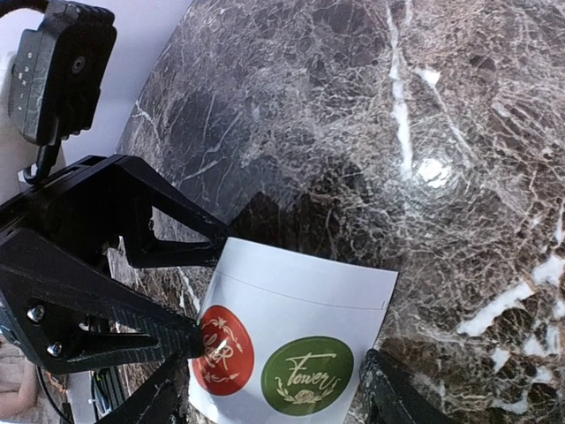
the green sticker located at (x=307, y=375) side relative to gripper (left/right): Right.
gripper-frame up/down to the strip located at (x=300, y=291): Up by 2.5 centimetres.
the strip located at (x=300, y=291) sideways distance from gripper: Right by 0.8 centimetres.
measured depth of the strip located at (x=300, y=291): 9.2 centimetres.
